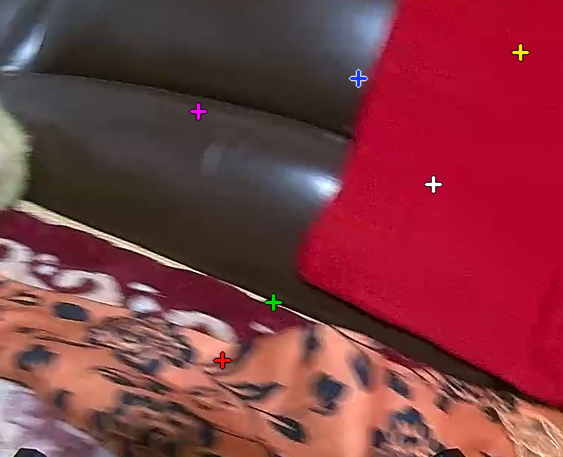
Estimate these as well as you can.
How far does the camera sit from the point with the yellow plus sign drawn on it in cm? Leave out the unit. 39.5
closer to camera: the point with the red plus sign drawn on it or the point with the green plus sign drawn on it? point with the red plus sign drawn on it
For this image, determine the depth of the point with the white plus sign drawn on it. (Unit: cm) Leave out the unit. 38.1
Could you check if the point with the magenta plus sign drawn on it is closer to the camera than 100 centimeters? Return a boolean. true
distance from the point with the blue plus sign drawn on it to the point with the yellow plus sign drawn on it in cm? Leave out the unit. 18.2
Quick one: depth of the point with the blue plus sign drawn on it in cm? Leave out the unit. 41.8
